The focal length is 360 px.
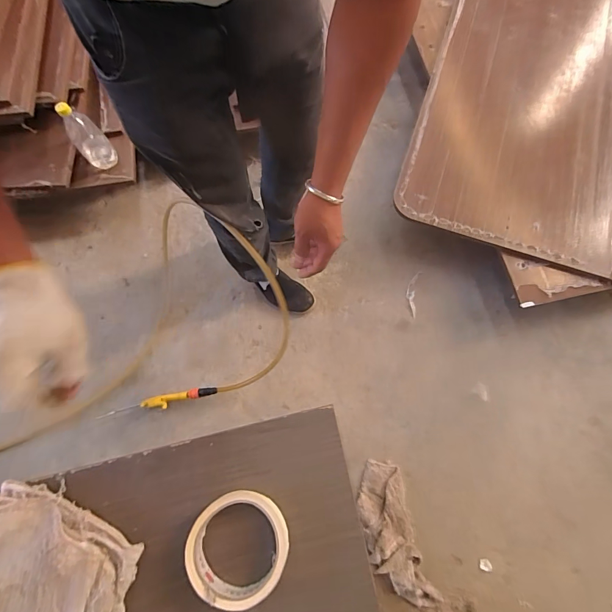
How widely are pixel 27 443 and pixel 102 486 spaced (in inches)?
31.77

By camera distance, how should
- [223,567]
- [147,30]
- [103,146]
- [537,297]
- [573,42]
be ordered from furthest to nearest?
[573,42] > [103,146] > [537,297] > [147,30] > [223,567]

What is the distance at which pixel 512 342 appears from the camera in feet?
3.446

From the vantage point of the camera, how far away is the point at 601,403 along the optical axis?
0.969 metres

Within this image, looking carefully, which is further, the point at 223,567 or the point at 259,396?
the point at 259,396

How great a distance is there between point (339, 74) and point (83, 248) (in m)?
1.055

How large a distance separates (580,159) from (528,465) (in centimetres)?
91.8

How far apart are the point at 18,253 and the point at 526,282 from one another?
109.6cm

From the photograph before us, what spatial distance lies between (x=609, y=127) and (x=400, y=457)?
4.008 feet

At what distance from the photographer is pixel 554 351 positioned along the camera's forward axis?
101.9 centimetres

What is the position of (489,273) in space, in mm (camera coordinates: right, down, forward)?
(590, -105, 1115)

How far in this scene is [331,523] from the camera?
37.8cm

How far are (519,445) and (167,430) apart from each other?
0.972 metres

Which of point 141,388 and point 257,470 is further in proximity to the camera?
point 141,388

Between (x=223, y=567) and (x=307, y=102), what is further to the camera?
(x=307, y=102)

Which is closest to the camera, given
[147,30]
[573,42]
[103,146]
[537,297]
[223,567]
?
[223,567]

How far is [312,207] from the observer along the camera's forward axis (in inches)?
20.03

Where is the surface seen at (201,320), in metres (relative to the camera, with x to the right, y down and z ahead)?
(-0.308, 0.044, 1.123)

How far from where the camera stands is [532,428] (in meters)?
0.965

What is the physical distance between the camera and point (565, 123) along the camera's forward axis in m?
1.075

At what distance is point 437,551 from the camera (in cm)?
90.7

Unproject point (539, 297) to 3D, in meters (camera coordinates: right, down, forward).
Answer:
(0.664, -0.024, 0.972)

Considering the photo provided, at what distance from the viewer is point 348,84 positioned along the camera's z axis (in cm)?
43.1
